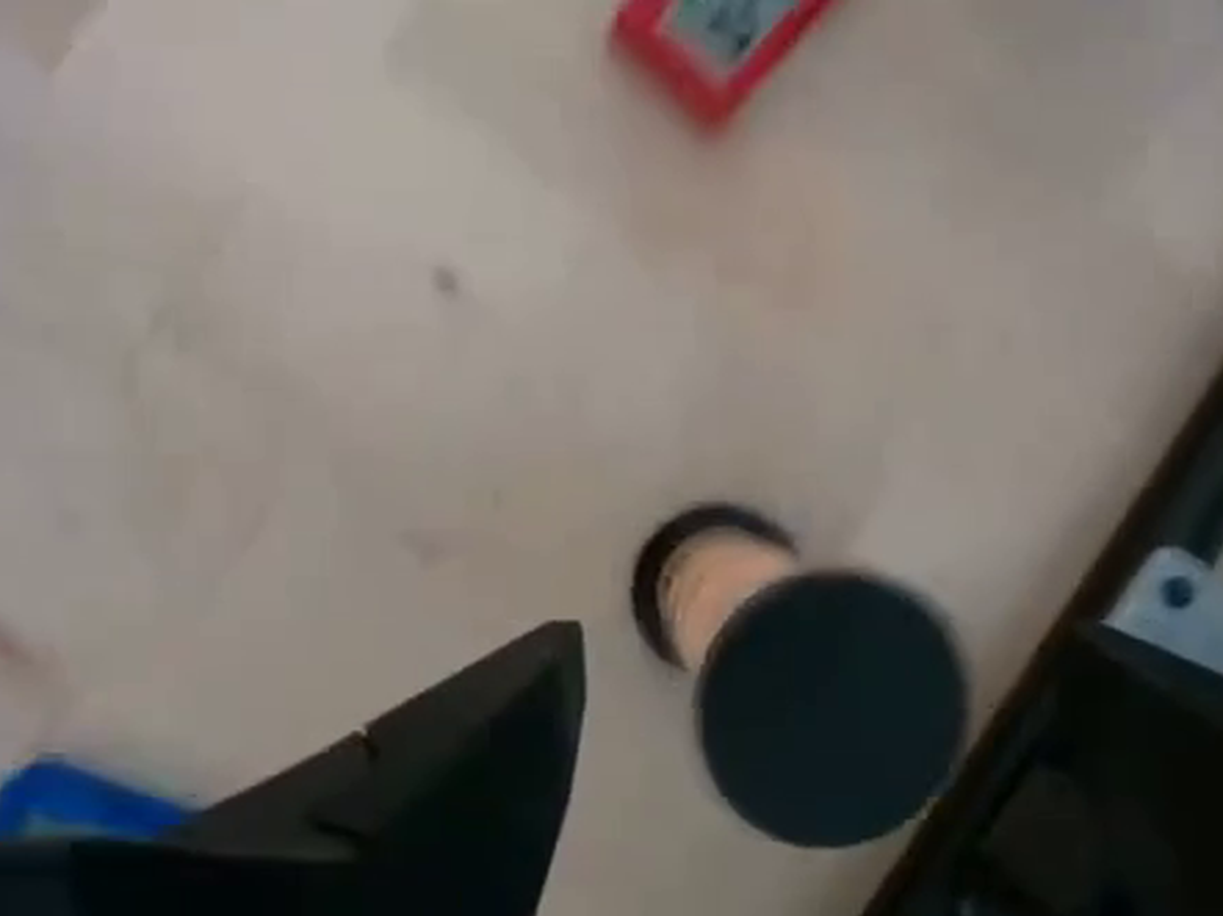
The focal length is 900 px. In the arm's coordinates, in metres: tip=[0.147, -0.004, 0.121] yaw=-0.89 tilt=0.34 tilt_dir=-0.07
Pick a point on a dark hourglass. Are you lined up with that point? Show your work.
Dark hourglass: pixel (795, 679)
Where the gripper would land: (757, 604)
Error right in the picture ~ 0.006 m
Error up in the picture ~ -0.012 m
Picture right, in the arm's axes = (cos(yaw), sin(yaw)) = (cos(-0.89), sin(-0.89)) = (0.629, -0.777)
Picture up, in the arm's axes = (-sin(yaw), cos(yaw)) = (0.777, 0.629)
Move = error right * picture right + error up * picture up = 0.006 * (0.629, -0.777) + (-0.012) * (0.777, 0.629) = (-0.006, -0.012) m
Target = tip + move = (0.147, -0.004) + (-0.006, -0.012) = (0.141, -0.016) m
Length of the move = sqrt((-0.006)**2 + (-0.012)**2) = 0.013 m
Lined up (within 0.02 m)? 0.013 < 0.02, so yes
